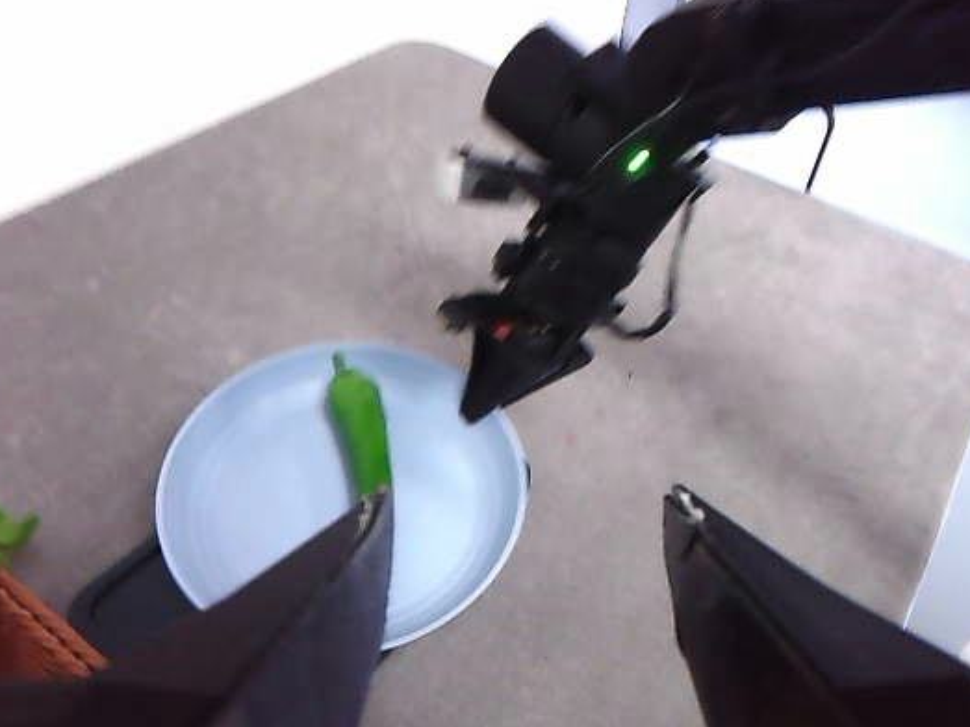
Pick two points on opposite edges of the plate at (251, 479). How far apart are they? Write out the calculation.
Real span ≈ 23.2 cm
Opposite edges: (169, 449), (520, 526)
Span in the image = √((520 − 169)² + (526 − 449)²) = 359 px
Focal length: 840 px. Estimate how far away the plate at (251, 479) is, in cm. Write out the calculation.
Depth = focal length × real span ÷ span in the image = 840 × 23.2 ÷ 359 = 54.3 cm
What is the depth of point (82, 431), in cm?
59.0
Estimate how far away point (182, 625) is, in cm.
8.8
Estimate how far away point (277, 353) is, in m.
0.665
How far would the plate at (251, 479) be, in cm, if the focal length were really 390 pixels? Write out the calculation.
Depth = focal length × real span ÷ span in the image = 390 × 23.2 ÷ 359 = 25.2 cm
